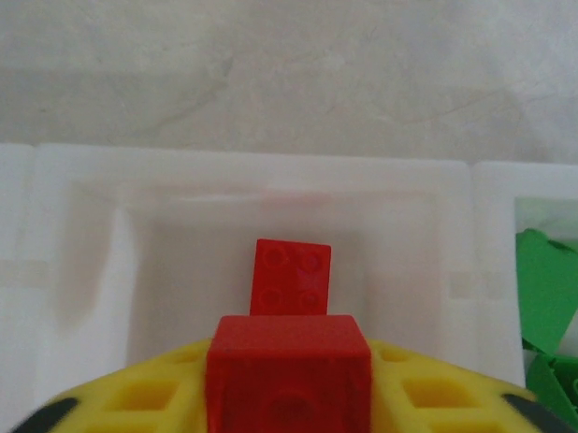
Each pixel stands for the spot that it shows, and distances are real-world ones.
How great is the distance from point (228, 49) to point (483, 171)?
0.14 m

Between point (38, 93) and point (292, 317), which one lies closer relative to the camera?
point (292, 317)

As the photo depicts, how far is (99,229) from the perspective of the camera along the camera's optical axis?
0.11 metres

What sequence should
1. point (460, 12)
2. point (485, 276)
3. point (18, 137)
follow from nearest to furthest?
point (485, 276), point (18, 137), point (460, 12)

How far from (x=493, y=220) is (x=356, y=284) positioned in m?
0.08

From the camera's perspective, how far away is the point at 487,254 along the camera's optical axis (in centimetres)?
10.0

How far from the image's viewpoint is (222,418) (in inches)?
2.79

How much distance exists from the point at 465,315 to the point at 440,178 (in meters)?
0.04

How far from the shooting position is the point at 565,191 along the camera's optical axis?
103 mm

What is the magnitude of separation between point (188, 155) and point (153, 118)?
9.5 centimetres

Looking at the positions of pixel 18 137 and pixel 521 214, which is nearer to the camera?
pixel 521 214

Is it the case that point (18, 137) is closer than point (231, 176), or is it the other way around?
point (231, 176)

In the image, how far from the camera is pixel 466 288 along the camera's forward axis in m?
0.10

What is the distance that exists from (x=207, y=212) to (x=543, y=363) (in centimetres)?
16.1

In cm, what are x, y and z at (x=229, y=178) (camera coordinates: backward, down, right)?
(-10.0, -1.0, -1.6)

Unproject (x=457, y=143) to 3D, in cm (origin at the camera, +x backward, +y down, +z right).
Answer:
(-18.8, -3.7, 8.6)

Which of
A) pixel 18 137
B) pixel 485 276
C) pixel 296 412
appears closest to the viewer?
pixel 296 412

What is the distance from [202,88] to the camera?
0.604 ft

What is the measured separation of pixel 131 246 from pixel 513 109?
0.20 metres

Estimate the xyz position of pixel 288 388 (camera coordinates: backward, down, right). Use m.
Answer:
(-0.071, 0.034, 0.000)

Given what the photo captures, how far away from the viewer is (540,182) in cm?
10.3

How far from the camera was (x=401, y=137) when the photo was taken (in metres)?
0.19

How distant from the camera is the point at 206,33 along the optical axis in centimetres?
18.9
